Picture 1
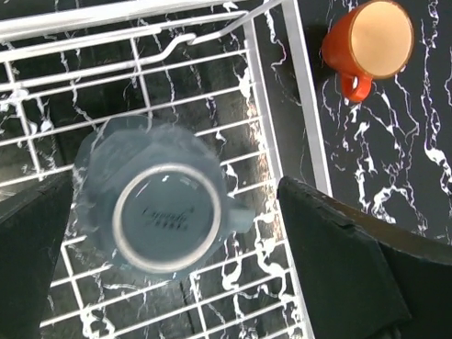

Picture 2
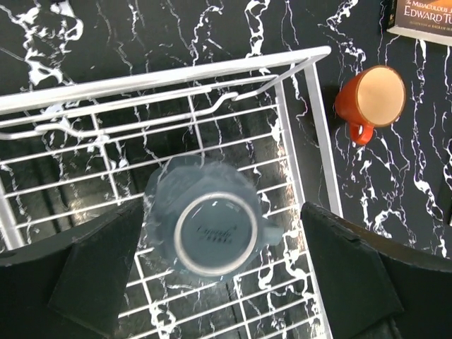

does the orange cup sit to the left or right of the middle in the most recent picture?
Right

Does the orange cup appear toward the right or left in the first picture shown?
Right

